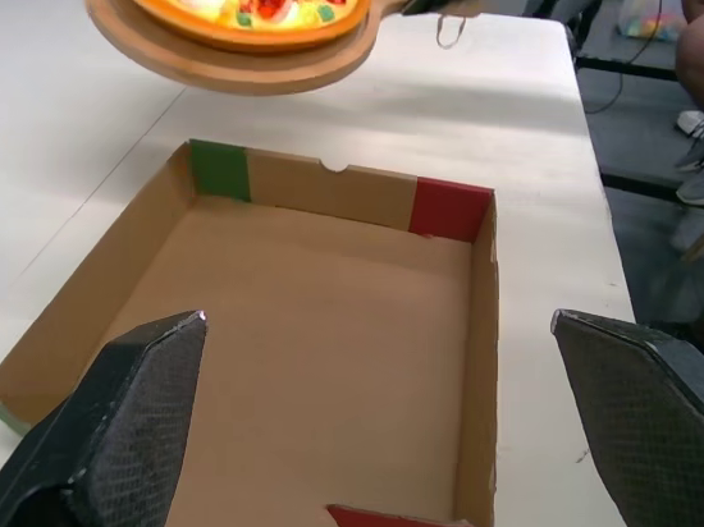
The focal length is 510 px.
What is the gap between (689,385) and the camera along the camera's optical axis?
67mm

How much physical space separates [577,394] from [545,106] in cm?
49.1

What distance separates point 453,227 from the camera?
0.36m

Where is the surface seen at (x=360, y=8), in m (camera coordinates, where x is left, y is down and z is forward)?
(-0.005, -0.156, 0.316)

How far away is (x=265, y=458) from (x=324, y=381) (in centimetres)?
5.2

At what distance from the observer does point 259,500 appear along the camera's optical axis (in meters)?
0.23

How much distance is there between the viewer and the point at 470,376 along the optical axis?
0.905ft

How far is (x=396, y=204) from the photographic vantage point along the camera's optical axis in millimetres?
356

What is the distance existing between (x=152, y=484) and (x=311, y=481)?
18.3cm

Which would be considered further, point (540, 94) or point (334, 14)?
point (540, 94)

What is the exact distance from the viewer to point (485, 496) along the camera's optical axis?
0.20m

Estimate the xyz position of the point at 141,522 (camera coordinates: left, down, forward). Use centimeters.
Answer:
(2.8, 3.5, 6.6)

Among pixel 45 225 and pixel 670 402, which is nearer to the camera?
pixel 670 402

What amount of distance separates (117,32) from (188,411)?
10.50 inches

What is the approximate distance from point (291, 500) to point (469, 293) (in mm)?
169

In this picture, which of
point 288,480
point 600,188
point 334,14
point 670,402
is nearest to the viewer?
point 670,402

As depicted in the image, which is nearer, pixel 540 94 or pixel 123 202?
pixel 123 202

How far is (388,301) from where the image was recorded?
1.053 ft

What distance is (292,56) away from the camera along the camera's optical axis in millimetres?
296

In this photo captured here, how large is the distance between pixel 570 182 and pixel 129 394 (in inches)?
17.04

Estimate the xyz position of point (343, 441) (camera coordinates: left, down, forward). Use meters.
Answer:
(0.004, 0.090, 0.254)

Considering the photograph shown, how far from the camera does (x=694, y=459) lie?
64 mm

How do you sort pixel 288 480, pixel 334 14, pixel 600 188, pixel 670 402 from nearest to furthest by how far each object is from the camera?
pixel 670 402 < pixel 288 480 < pixel 334 14 < pixel 600 188
